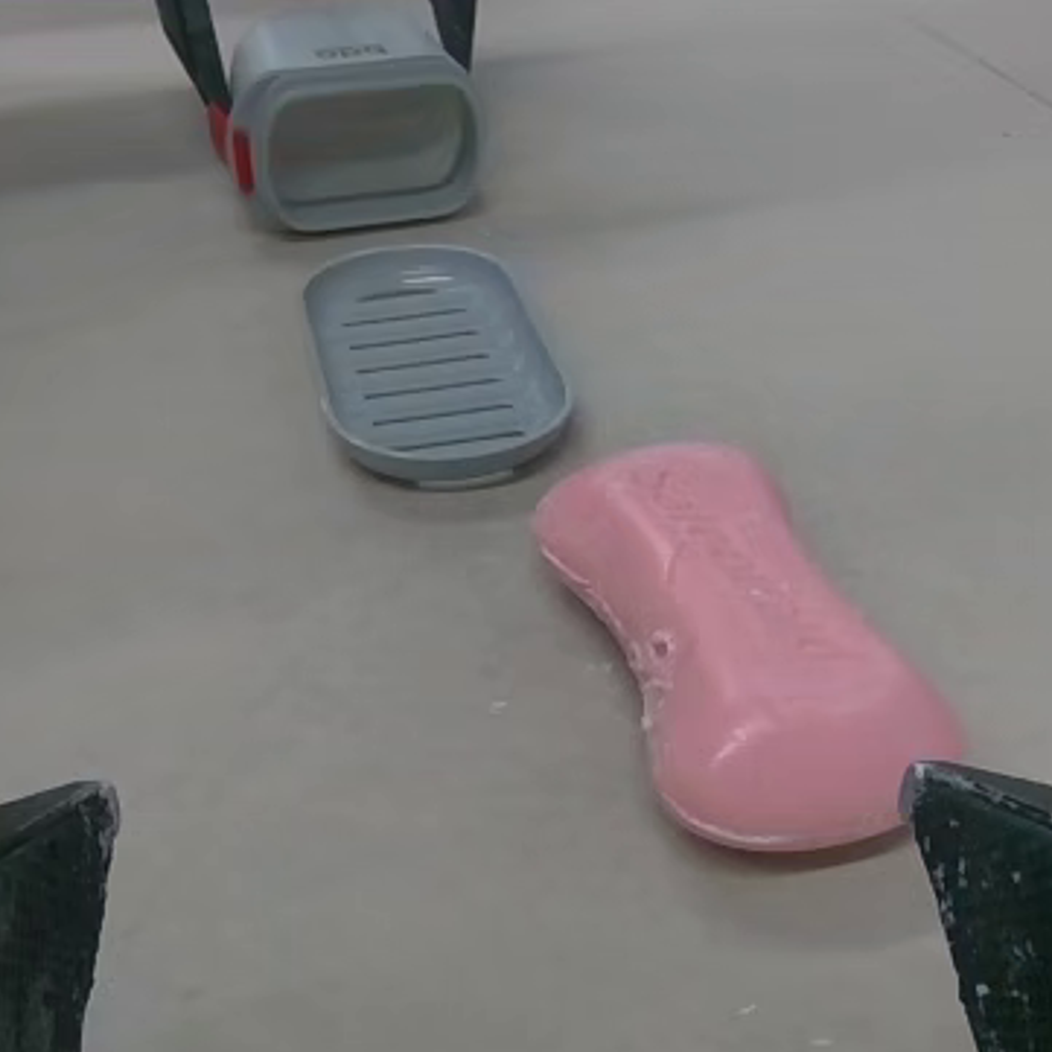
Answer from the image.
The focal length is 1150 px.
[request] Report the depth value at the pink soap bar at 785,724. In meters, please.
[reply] 0.158
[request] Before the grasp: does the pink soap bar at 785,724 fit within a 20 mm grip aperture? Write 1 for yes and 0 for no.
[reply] 0
